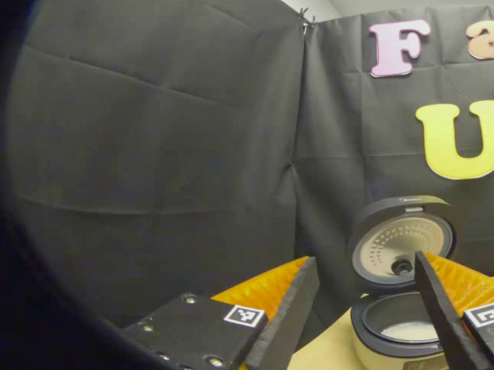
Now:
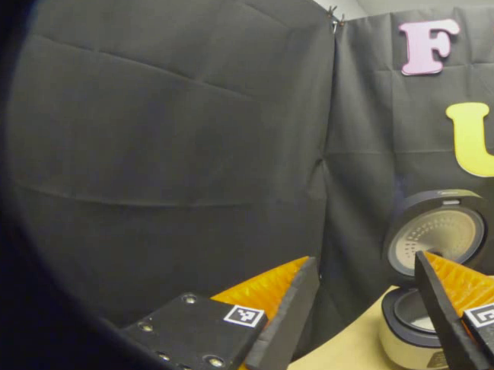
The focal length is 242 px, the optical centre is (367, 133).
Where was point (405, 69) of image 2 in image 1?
[374, 71]
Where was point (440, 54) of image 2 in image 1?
[410, 55]
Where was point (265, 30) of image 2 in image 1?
[233, 33]
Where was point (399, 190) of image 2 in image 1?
[370, 195]
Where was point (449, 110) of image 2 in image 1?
[419, 112]
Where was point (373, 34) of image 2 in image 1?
[343, 36]
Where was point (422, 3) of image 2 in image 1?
[396, 4]
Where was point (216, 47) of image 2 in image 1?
[183, 51]
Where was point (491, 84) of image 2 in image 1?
[462, 85]
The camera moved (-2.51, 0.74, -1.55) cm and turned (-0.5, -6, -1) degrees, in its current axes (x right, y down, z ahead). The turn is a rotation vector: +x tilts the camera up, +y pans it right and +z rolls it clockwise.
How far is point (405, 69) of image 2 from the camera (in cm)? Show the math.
Match in image 1: (374, 71)
Lens distortion: too large to triangulate
Depth ≈ 101.0 cm
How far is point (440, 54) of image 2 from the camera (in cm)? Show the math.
Match in image 1: (410, 55)
Lens distortion: too large to triangulate
Depth ≈ 96.6 cm
